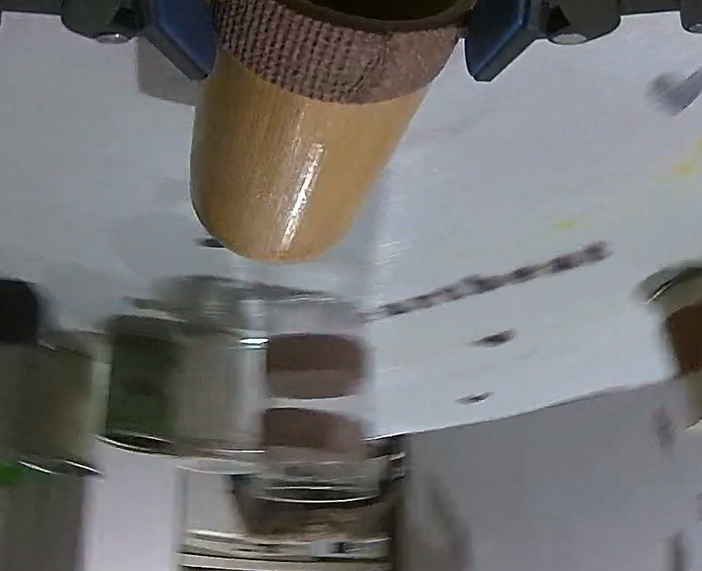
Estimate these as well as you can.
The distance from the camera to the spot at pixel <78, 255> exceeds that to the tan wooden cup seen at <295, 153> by 0.22 meters.
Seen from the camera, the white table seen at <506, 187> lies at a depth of 0.31 meters.
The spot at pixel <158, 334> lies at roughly 0.48 meters from the camera.
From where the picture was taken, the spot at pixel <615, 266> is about 0.39 meters away.
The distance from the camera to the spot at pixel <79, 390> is 0.50 meters.
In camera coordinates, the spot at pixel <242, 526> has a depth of 1.48 meters.
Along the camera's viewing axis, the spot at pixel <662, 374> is 0.61 meters out.
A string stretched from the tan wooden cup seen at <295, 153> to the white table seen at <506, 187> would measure 0.18 meters.
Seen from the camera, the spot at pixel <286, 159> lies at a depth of 0.15 meters.
